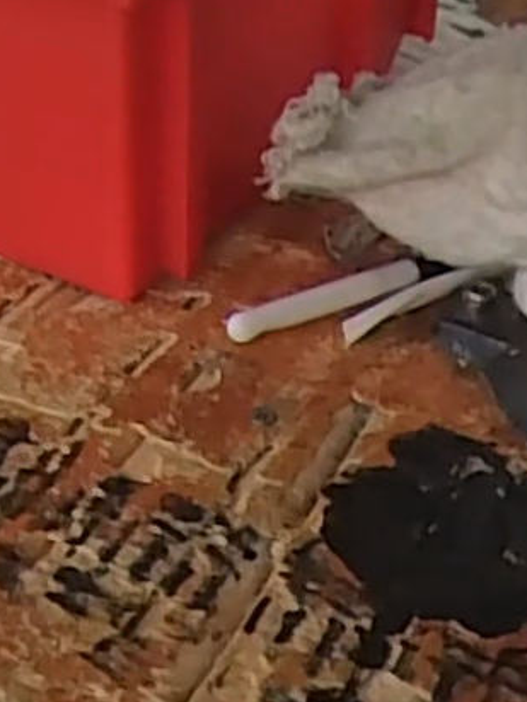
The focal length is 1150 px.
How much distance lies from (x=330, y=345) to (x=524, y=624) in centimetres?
12.4

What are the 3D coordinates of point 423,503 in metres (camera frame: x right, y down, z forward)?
(0.045, 0.043, 0.322)

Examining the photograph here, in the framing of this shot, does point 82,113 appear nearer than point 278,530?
No

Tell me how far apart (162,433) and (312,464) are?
0.148 feet

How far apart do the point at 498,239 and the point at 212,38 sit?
11.7cm

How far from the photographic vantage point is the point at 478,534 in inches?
12.38

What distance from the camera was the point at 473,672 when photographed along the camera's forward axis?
0.28 meters

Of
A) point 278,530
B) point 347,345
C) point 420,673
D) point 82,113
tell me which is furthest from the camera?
point 347,345

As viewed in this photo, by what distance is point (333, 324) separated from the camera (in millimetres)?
385

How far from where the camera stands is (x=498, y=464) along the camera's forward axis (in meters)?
0.34

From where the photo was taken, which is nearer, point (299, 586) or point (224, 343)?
point (299, 586)

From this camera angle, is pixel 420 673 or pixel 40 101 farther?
pixel 40 101

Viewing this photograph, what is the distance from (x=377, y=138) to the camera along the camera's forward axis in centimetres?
32.2

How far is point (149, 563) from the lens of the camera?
11.64 inches

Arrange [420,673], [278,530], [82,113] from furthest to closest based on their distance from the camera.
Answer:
[82,113]
[278,530]
[420,673]

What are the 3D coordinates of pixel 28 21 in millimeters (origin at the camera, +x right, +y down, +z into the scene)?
(-68, -96, 336)

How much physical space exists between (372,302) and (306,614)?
0.451 ft

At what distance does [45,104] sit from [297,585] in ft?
0.53

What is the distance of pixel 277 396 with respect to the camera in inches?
13.99

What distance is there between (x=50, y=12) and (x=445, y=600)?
196mm

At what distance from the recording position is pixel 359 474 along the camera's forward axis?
1.077 ft

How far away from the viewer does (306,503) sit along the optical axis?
0.32 m

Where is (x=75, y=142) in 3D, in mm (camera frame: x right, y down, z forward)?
(-57, -63, 348)
